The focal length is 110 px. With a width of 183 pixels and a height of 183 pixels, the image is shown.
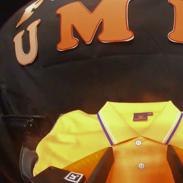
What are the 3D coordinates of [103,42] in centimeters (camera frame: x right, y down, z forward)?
(3.2, -25.5, 47.4)

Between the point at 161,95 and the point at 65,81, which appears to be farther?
the point at 65,81

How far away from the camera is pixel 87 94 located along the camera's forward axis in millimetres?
668

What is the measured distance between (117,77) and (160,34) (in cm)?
32.7

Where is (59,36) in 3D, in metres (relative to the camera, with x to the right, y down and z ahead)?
(-0.206, -0.310, 0.494)

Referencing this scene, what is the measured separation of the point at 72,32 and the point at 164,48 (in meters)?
0.446

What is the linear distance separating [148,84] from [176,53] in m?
0.244

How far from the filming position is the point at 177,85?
478 millimetres

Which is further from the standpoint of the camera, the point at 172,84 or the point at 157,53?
the point at 172,84

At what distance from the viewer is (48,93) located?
746mm

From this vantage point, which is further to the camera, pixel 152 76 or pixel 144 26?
pixel 152 76

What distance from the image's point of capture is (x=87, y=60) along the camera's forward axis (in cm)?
54.7

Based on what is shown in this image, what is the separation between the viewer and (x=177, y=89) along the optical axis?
492mm

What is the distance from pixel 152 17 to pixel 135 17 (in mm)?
77

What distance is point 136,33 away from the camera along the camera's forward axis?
41.2cm

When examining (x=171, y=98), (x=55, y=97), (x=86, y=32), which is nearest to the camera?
(x=86, y=32)

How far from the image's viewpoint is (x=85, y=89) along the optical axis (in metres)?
0.650

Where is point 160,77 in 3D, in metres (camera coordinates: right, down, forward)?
(0.340, -0.089, 0.490)

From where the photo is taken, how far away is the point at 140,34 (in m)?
0.410

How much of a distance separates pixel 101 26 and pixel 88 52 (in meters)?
0.153

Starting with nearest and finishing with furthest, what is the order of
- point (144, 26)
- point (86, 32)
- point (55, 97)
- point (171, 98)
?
point (144, 26) → point (86, 32) → point (171, 98) → point (55, 97)

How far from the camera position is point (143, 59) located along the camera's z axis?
0.470m

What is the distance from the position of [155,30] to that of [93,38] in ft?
0.916
